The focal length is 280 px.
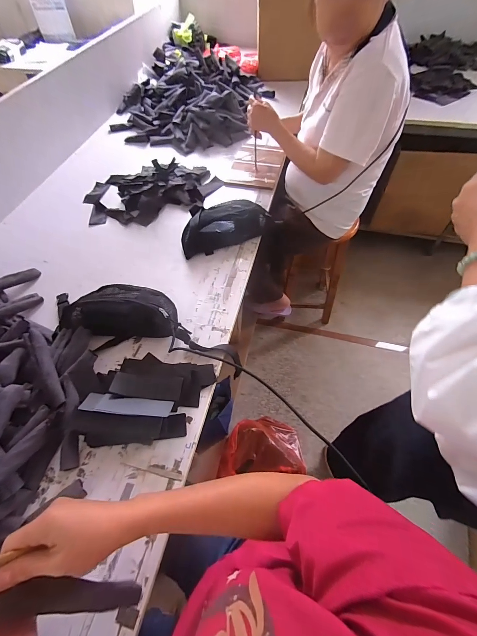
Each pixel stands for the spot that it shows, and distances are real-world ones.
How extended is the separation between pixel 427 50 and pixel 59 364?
2.15 m

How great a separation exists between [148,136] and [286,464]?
1.46 metres

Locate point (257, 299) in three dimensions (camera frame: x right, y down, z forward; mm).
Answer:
(86, -85, 1269)

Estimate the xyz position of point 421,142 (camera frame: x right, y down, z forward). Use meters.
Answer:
(0.837, -0.802, 1.273)

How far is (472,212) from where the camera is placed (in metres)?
0.35

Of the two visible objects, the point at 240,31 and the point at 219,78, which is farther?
the point at 240,31

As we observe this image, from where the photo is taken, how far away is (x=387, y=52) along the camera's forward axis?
62.4cm

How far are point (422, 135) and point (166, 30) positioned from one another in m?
1.53

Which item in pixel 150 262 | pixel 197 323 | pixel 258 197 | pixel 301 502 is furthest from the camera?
pixel 258 197

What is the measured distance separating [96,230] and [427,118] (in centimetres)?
142.8

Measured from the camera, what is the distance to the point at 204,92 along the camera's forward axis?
117.6cm

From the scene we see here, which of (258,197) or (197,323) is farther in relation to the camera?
(258,197)

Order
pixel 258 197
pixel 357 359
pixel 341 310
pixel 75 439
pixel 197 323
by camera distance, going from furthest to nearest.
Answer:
pixel 341 310 > pixel 357 359 > pixel 258 197 > pixel 197 323 > pixel 75 439

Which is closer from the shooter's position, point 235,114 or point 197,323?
point 197,323

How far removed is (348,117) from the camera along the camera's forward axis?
0.69 m

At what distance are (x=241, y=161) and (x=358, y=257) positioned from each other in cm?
79.1

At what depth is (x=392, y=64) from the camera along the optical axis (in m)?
0.64

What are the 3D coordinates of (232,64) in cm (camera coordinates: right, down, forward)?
(-3.1, -126.7, 139.4)

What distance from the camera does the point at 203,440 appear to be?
108.6cm

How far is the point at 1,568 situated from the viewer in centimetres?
27.2

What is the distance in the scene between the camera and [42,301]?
74.9 centimetres

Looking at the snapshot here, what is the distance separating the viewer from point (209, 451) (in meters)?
1.09

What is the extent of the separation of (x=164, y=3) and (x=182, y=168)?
1.39m
